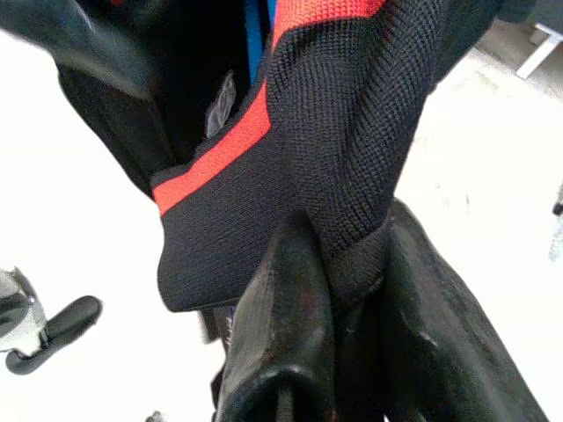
(1) Is point x=86, y=402 farther from the camera than point x=415, y=91, or is it the other way around? Reply in plain English.
Solution: In terms of distance to the camera, between point x=86, y=402 and point x=415, y=91 the larger belongs to point x=86, y=402.
(2) I want the one farther from the camera, point x=18, y=323 or point x=297, y=153. Reply in plain English.
Solution: Comparing point x=18, y=323 with point x=297, y=153, the object at greater depth is point x=18, y=323.
(3) quick q: point x=185, y=309 farther from cam than point x=329, y=255? Answer yes or no.
Solution: Yes
(4) distance from point x=415, y=91 to point x=329, y=255? No need to be exact. Reply in plain English.
Solution: The Euclidean distance from point x=415, y=91 to point x=329, y=255 measures 3 cm.
(5) If I drew a straight line from point x=185, y=309 to point x=86, y=402, how long would it be? No need to be exact. Reply in plain English.
Solution: Between point x=185, y=309 and point x=86, y=402, the distance is 73 cm.
(6) What is the distance between the camera and point x=337, y=58? No need to be exact. Reply in plain English.
Solution: Looking through the camera, point x=337, y=58 is about 7 cm away.
(7) How far is it from point x=18, y=323 over to point x=297, y=153? No need to be exact. Reply in plain English.
Solution: The distance from point x=18, y=323 to point x=297, y=153 is 53 cm.
